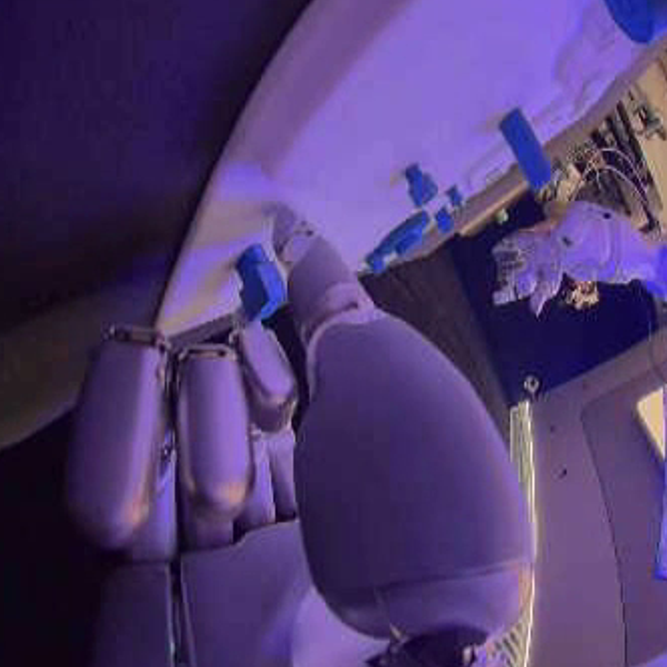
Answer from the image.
Q1. Which is the more distant of point 436,215 and point 217,183?
A1. Point 436,215.

Q2. Hey, which is nearer the camera, point 177,310 or point 364,230?
A2. Point 177,310.

Q3. Calculate the distance from point 350,187 to point 199,264.
A3. 68 mm.

Q4. Identify whichever of point 199,264 and point 384,111 lies farther from the camera.
A4. Point 199,264.

